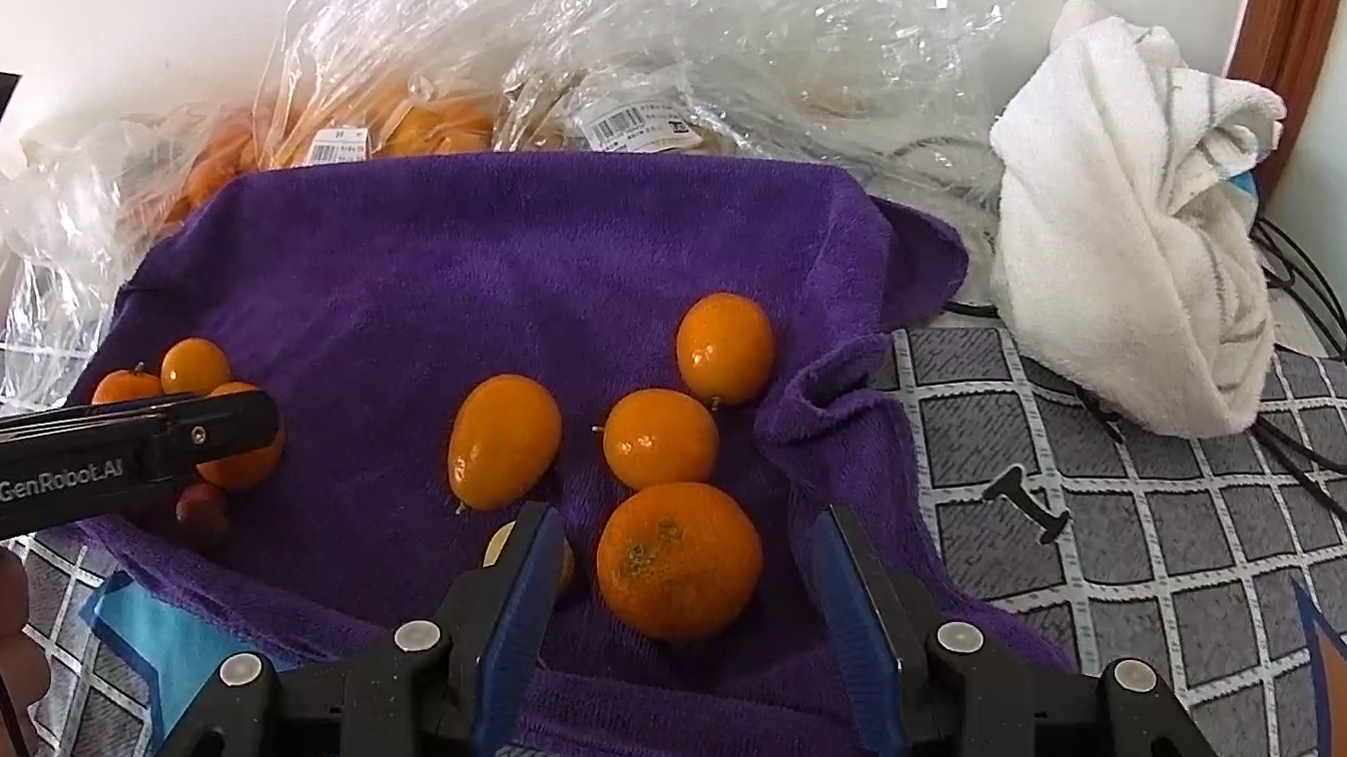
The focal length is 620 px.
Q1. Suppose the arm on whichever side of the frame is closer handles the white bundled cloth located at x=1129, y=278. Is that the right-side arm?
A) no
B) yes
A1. B) yes

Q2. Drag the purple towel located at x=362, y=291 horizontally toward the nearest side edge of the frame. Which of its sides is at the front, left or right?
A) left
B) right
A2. A) left

